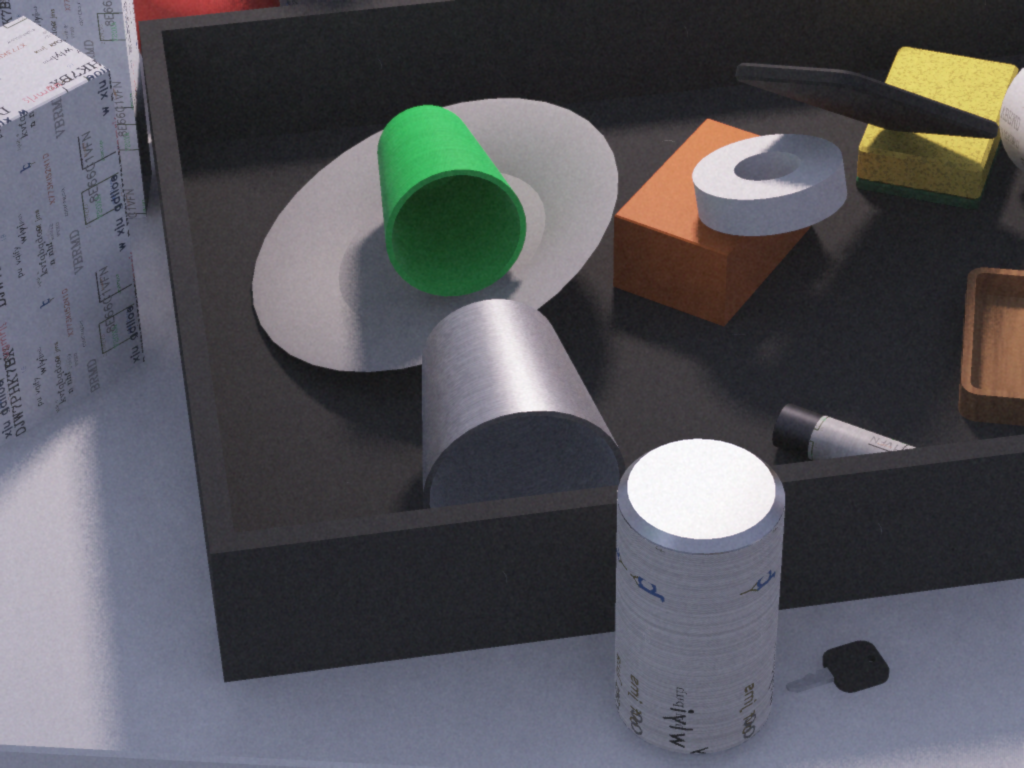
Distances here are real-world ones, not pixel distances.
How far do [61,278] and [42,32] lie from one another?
0.366 feet

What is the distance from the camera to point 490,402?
1262 millimetres

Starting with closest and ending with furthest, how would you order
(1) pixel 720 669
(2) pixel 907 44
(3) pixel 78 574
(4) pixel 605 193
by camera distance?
(1) pixel 720 669, (3) pixel 78 574, (4) pixel 605 193, (2) pixel 907 44

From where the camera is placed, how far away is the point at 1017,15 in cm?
159.2

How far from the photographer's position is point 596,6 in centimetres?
154.3

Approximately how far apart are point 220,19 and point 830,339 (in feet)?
1.162

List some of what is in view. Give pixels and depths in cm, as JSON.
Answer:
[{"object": "key", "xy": [847, 669], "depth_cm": 125.7}, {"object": "plate", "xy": [351, 275], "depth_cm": 145.7}]

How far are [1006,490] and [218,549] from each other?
0.335 meters

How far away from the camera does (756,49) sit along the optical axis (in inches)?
62.10

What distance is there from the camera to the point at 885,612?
50.72 inches

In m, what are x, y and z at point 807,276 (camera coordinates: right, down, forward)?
(0.145, -0.053, 1.463)

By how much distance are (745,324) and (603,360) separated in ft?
0.242

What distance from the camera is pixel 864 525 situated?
126.6cm

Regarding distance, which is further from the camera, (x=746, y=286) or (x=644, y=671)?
(x=746, y=286)

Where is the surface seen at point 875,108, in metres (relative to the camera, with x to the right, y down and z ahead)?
(0.175, -0.132, 1.429)

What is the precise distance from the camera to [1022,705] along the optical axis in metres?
1.245

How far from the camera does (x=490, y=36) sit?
1.543 m

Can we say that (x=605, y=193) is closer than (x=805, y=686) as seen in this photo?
No
